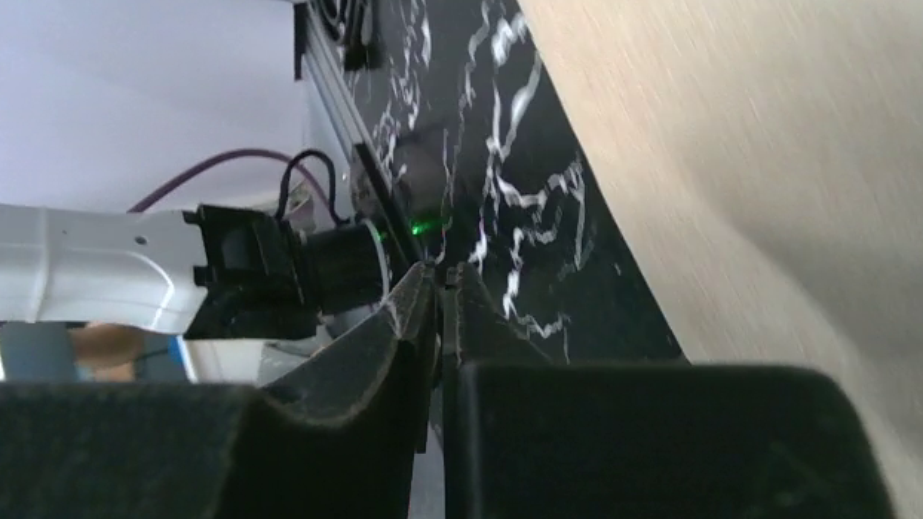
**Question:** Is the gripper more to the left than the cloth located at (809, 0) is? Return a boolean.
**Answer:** True

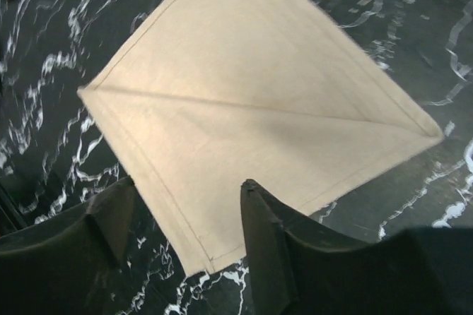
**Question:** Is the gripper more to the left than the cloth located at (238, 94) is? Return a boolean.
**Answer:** True

